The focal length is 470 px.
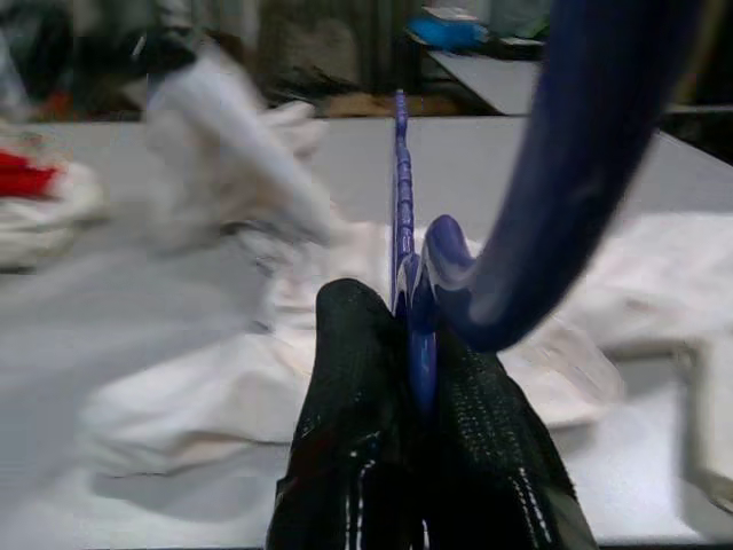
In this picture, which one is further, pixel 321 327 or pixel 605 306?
pixel 605 306

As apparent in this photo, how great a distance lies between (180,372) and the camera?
251 millimetres

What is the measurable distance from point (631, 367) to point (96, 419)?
0.294 metres

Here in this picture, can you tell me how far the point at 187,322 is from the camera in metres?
0.321

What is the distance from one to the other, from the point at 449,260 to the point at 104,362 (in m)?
0.291

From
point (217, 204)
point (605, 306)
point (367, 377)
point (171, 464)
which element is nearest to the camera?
point (367, 377)

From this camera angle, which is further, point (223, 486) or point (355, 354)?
point (223, 486)

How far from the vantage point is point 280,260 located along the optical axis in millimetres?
352

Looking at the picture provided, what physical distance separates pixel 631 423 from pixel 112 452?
0.262 meters

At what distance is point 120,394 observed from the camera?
23.1 cm

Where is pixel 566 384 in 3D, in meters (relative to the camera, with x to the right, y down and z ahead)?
(0.108, 0.061, 0.247)

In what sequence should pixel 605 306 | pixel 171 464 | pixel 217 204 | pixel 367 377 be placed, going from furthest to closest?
pixel 217 204 → pixel 605 306 → pixel 171 464 → pixel 367 377

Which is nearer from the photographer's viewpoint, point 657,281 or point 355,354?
point 355,354

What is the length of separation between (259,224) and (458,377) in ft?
1.152

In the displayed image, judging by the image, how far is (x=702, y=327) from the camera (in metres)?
0.286

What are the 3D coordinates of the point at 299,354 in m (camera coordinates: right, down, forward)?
(-0.037, 0.048, 0.267)

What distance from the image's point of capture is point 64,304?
1.109 ft

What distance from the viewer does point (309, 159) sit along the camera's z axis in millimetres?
617

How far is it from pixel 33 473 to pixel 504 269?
0.880 feet

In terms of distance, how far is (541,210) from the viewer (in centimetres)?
5.4

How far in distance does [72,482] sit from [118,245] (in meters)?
0.227

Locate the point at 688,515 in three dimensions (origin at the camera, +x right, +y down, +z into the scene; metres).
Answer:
(0.147, 0.110, 0.209)

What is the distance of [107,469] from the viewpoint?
0.216 meters
